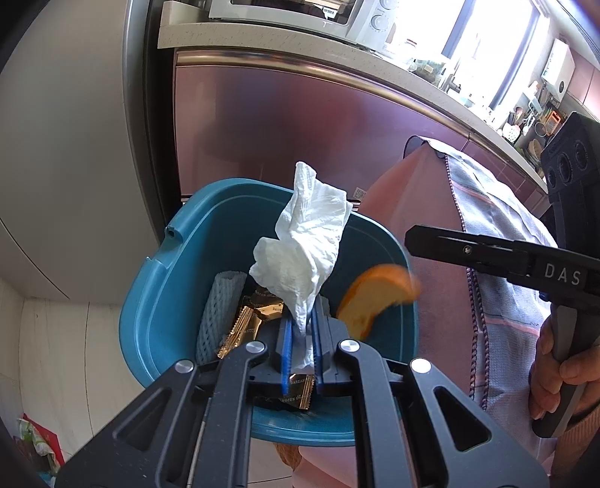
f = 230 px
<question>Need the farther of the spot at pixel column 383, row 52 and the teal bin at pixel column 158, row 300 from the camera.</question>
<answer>the spot at pixel column 383, row 52</answer>
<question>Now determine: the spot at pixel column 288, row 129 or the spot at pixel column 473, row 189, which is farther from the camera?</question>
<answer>the spot at pixel column 288, row 129</answer>
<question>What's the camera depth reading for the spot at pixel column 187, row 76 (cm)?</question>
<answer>~25.9 cm</answer>
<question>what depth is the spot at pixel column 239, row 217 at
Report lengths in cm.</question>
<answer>~20.9 cm</answer>
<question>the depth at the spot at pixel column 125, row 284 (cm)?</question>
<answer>~50.0 cm</answer>
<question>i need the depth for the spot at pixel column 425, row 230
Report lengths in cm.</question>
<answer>~12.0 cm</answer>
